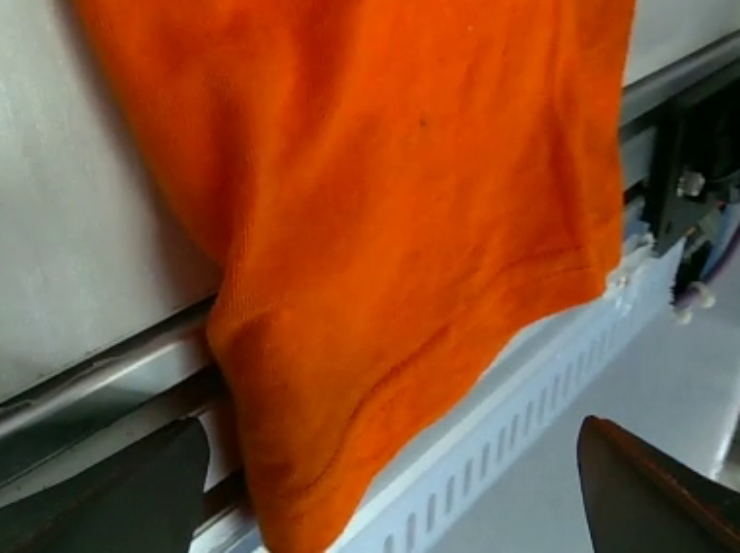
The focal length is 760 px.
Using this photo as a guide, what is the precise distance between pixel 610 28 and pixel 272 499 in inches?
6.40

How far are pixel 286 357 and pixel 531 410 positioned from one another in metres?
0.16

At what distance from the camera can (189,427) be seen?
14.4cm

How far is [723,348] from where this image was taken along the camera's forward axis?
58.6 cm

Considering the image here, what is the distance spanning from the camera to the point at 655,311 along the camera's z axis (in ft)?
1.27

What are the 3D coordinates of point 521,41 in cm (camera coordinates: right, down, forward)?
(3.4, -5.4, 18.2)

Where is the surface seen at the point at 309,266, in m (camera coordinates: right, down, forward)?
(-0.012, -0.002, 0.146)

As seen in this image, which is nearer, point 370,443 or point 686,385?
point 370,443

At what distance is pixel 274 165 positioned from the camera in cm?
13.3

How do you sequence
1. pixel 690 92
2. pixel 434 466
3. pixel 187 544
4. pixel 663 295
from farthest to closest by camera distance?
1. pixel 663 295
2. pixel 690 92
3. pixel 434 466
4. pixel 187 544

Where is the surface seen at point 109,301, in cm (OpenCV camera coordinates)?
(-4.4, 0.4, 12.8)

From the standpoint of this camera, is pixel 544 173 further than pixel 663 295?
No

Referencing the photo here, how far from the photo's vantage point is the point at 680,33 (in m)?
0.31

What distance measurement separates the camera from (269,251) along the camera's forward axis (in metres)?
0.14

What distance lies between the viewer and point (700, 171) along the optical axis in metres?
0.34

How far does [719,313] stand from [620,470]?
449 millimetres

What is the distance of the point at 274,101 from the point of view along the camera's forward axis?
130 millimetres

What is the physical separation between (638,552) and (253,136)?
0.291 feet

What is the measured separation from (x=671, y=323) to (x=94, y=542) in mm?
380

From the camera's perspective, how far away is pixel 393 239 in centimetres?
16.6

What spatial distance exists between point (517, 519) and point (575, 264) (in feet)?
0.48

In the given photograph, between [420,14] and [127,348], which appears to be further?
[420,14]

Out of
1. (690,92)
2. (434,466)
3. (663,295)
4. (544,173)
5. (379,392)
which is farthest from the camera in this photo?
(663,295)
